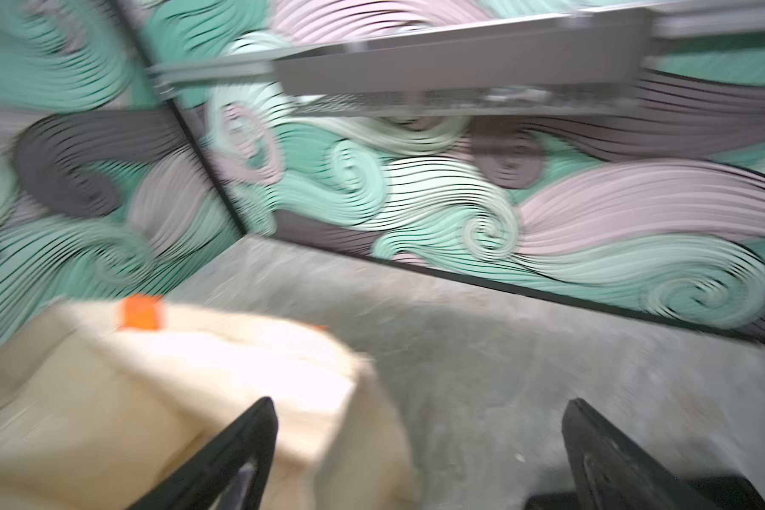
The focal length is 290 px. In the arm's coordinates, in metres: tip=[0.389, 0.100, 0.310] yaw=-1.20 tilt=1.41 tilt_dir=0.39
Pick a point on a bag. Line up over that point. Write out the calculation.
Bag: at (176, 375)
Where the gripper would land: below the image
Error right in the image ~ -0.224 m
Error up in the image ~ 0.096 m
Image right, in the arm's axes = (cos(yaw), sin(yaw)) = (cos(-1.20), sin(-1.20)) = (0.362, -0.932)
Image up, in the arm's axes = (-sin(yaw), cos(yaw)) = (0.932, 0.362)
Move = error right * image right + error up * image up = -0.224 * (0.362, -0.932) + 0.096 * (0.932, 0.362) = (0.008, 0.244) m
New position = tip + move = (0.389, 0.100) + (0.008, 0.244) = (0.397, 0.344) m
Distance to move = sqrt(0.008**2 + 0.244**2) = 0.244 m
Already lined up (within 0.02 m)? 0.244 >= 0.02, so no
